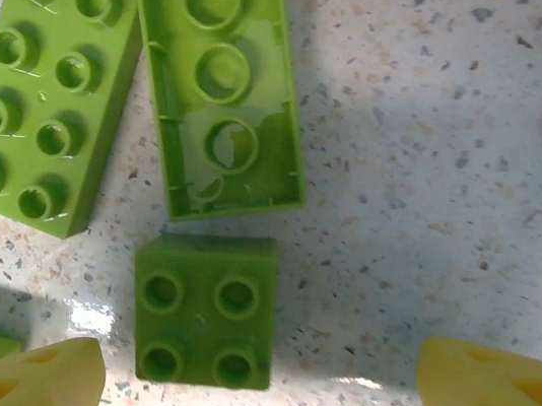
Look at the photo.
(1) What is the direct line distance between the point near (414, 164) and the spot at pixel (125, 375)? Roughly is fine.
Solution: Roughly 10 centimetres.
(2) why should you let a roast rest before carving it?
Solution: so it keeps more of its juices
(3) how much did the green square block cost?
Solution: can't tell from the photo
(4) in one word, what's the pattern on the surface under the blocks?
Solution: speckled
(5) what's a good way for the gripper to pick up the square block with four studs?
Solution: pinch it by two opposite sides
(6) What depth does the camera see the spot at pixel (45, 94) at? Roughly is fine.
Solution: Roughly 9 centimetres.
